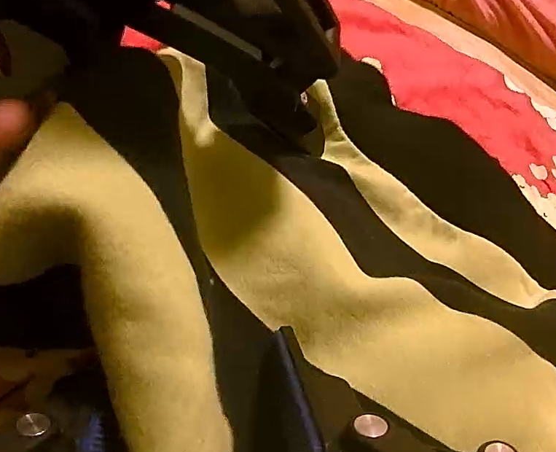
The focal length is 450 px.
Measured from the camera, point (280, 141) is 165 mm away.
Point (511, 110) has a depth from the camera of 352 mm.
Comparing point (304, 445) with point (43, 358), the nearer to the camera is point (304, 445).
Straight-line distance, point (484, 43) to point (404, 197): 562 mm.
